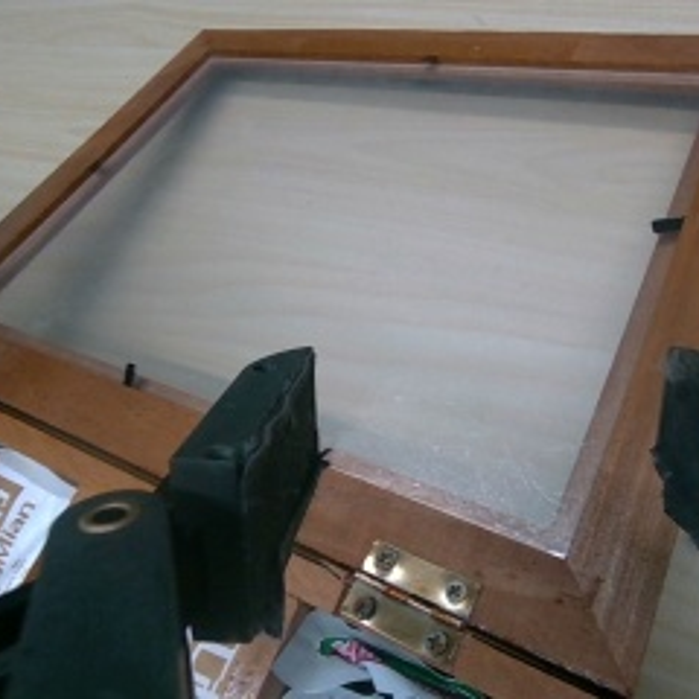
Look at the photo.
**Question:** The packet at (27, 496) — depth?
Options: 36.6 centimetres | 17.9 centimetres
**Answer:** 17.9 centimetres

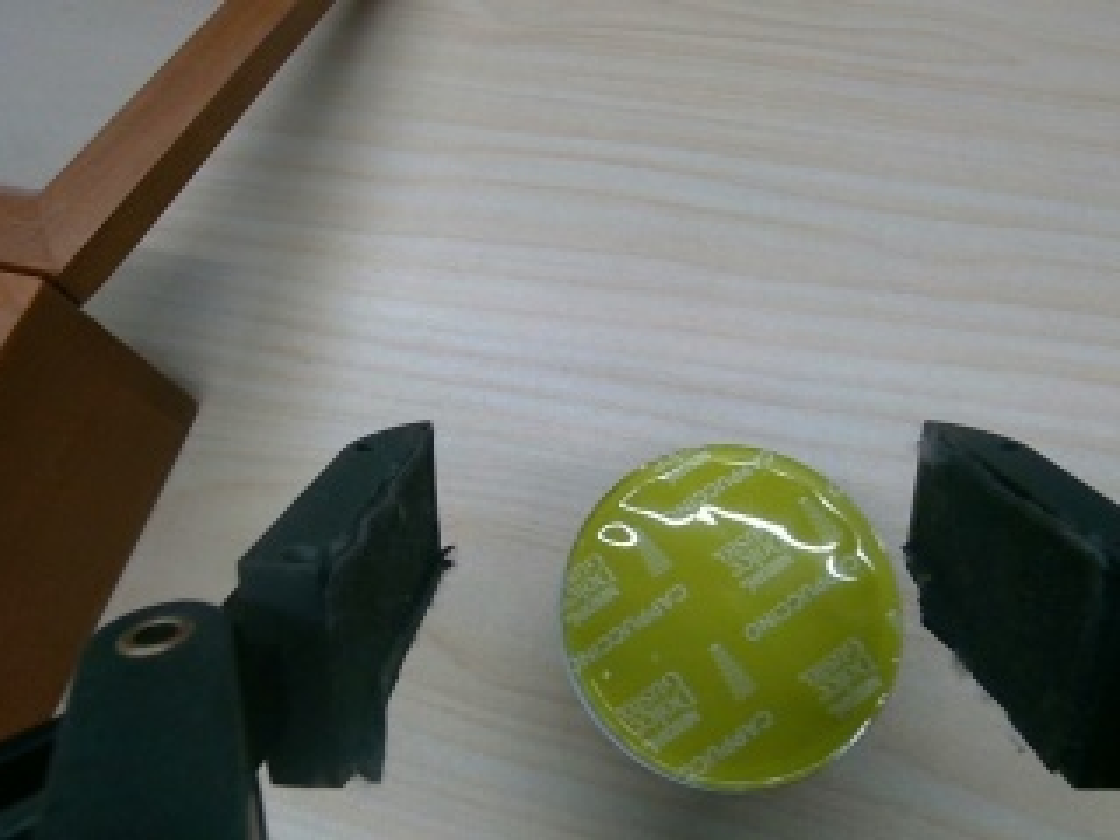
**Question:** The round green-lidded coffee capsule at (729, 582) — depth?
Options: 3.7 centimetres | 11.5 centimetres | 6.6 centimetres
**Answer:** 11.5 centimetres

